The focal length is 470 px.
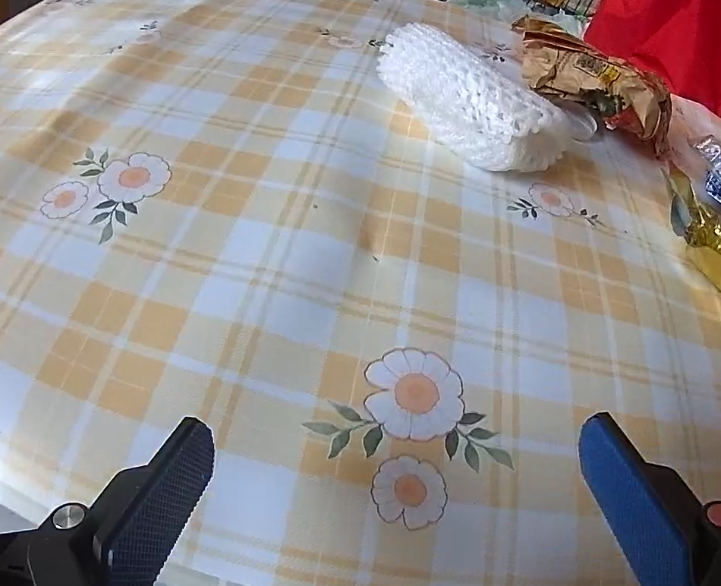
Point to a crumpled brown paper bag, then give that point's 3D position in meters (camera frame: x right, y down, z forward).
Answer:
(594, 85), at (0.172, -0.155, 0.292)

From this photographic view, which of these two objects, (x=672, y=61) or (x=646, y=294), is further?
(x=672, y=61)

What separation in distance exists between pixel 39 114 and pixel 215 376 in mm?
222

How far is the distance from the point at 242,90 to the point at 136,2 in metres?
0.231

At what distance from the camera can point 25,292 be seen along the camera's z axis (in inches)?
6.39

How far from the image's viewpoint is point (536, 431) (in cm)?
17.1

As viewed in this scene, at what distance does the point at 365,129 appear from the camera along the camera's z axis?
0.272m

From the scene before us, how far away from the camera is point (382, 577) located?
0.129 metres

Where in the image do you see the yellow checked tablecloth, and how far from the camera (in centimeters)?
(244,252), 19.8 centimeters

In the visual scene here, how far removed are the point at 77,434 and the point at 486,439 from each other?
0.489 ft

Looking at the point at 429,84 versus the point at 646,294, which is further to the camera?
the point at 429,84

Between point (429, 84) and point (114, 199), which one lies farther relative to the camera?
point (429, 84)

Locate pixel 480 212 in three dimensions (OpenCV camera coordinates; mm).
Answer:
(65, -43, 245)

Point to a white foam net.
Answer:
(473, 108)

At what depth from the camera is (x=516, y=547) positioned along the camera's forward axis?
141 mm

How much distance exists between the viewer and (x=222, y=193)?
0.217m

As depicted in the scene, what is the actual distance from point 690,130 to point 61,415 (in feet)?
2.110

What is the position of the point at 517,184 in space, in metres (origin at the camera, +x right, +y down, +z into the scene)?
(0.096, -0.067, 0.270)

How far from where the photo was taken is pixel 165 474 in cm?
8.6

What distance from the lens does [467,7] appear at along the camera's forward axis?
1.044 m
